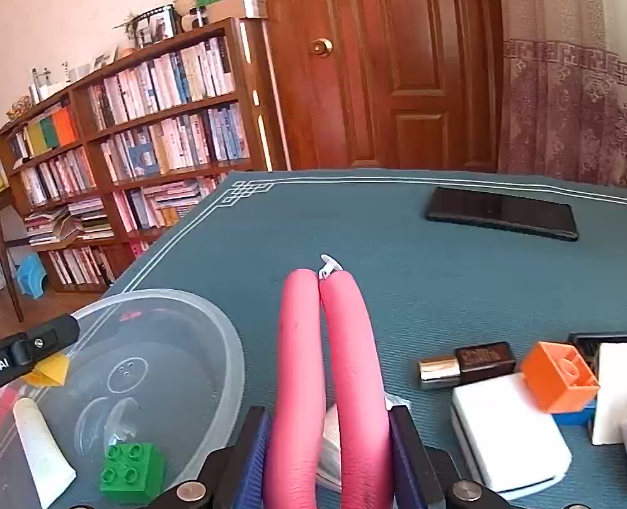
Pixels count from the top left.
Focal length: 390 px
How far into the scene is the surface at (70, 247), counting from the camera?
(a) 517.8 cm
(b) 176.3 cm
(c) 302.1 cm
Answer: b
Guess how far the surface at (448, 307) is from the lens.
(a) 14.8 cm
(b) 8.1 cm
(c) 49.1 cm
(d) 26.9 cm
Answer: d
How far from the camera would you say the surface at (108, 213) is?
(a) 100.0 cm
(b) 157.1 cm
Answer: b
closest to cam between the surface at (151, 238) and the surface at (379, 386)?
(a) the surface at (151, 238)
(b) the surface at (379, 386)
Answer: b
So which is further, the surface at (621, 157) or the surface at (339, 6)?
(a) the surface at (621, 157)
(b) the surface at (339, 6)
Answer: b
